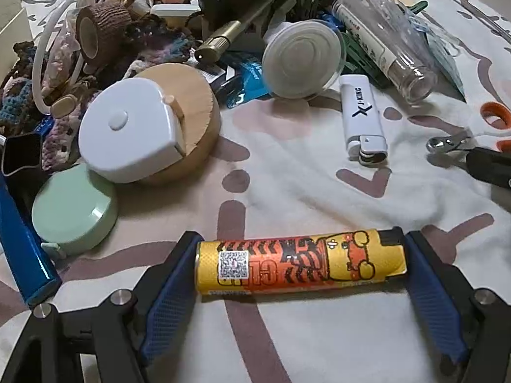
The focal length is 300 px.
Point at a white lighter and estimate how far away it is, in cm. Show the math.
Location: (363, 124)
Edges: (342, 122), (380, 115)
Span in the image = sqrt((380 - 342)**2 + (122 - 115)**2) = 39 px
Real span ~ 2.1 cm
Depth = focal length * real span / span in the image = 300 * 2.1 / 39 = 16.2 cm
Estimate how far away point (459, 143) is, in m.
0.14
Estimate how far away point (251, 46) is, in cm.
17.9
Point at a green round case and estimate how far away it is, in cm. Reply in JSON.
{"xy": [75, 208], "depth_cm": 10.0}
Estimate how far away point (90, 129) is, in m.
0.11
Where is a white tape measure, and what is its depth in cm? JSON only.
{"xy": [131, 129], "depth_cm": 11.1}
